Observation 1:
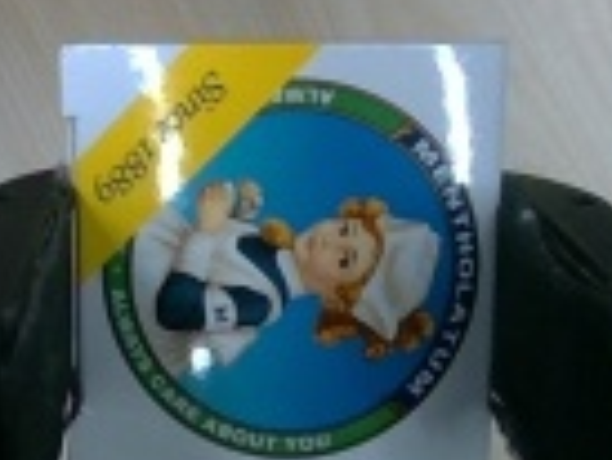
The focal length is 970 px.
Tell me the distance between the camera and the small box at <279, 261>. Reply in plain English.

The depth is 99 millimeters.

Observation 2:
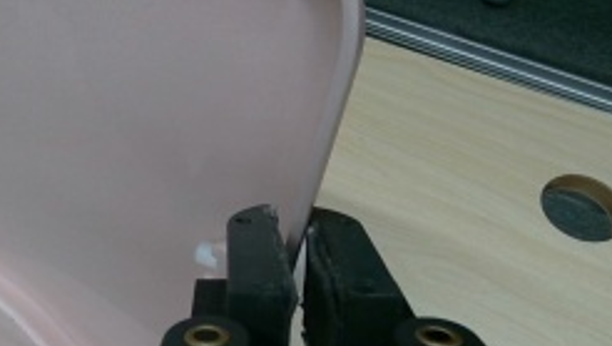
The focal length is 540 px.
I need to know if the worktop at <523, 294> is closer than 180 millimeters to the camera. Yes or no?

no

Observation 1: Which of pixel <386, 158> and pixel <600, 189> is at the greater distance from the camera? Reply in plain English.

I'd go with pixel <600, 189>.

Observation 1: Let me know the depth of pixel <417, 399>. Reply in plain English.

About 104 millimeters.

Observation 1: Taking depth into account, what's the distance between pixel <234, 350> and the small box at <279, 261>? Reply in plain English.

About 10 millimeters.

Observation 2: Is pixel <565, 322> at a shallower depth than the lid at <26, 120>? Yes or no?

no

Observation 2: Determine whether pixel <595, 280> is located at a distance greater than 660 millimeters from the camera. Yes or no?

no

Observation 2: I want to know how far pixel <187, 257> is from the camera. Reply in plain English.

I'd estimate 172 millimeters.

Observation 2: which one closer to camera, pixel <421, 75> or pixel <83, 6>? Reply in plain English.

Pixel <83, 6>, I think.

